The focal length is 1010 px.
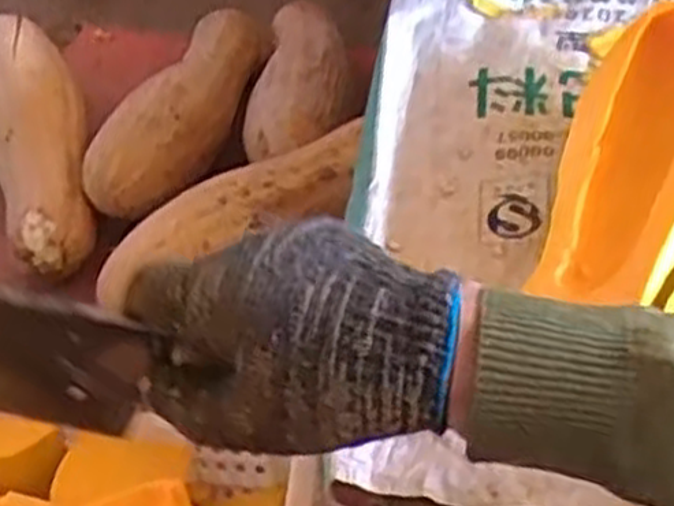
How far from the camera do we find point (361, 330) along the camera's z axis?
0.34 meters

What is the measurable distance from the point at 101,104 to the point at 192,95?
338 millimetres

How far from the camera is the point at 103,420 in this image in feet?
1.36

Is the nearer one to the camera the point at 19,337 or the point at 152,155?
the point at 19,337

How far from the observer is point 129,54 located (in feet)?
4.52

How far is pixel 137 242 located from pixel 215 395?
2.165ft

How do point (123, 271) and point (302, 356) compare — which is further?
point (123, 271)

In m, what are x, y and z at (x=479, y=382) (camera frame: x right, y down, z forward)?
(0.048, 0.043, 0.342)

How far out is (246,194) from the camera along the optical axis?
1.01 m

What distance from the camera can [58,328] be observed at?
0.37 m

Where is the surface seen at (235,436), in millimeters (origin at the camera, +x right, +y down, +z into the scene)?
(-35, 64, 354)

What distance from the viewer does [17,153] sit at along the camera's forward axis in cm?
114.2

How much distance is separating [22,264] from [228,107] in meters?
0.29

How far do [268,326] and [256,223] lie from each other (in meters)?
0.66

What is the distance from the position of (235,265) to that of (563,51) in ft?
1.99

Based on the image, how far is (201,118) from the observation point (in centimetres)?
114.3

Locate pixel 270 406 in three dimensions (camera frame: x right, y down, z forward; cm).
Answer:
(-2.3, 5.2, 34.5)

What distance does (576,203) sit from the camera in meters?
0.71

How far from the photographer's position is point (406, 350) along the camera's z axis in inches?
13.44

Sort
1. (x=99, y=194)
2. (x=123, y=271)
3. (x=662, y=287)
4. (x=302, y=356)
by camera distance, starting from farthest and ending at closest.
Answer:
1. (x=99, y=194)
2. (x=123, y=271)
3. (x=662, y=287)
4. (x=302, y=356)

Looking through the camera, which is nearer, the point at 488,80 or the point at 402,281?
the point at 402,281

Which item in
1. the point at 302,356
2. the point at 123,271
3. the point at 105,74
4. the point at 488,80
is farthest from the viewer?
the point at 105,74
